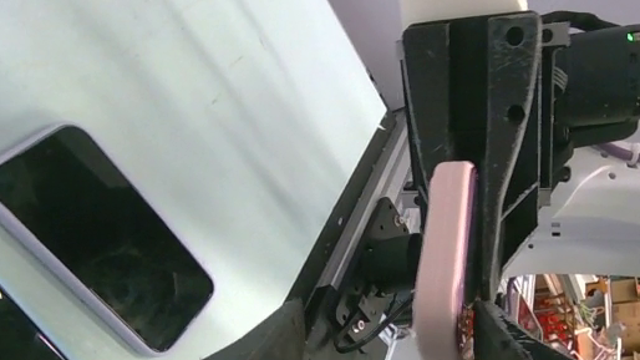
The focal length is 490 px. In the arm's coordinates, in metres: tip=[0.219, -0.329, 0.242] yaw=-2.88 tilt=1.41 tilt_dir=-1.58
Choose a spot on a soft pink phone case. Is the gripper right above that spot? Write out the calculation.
Soft pink phone case: pixel (442, 264)
Going straight down, the gripper lands at: (386, 310)
Error right in the image ≈ -0.003 m
Error up in the image ≈ 0.009 m
Image right, in the arm's axes = (cos(yaw), sin(yaw)) = (cos(-2.88), sin(-2.88)) = (-0.966, -0.259)
Image up, in the arm's axes = (-sin(yaw), cos(yaw)) = (0.259, -0.966)
Move = error right × image right + error up × image up = -0.003 × (-0.966, -0.259) + 0.009 × (0.259, -0.966) = (0.005, -0.008) m
New position = tip + move = (0.219, -0.329) + (0.005, -0.008) = (0.224, -0.337) m
Length of the move = √(0.005² + (-0.008)²) = 0.009 m
Lined up (within 0.02 m)? 0.009 < 0.02, so yes
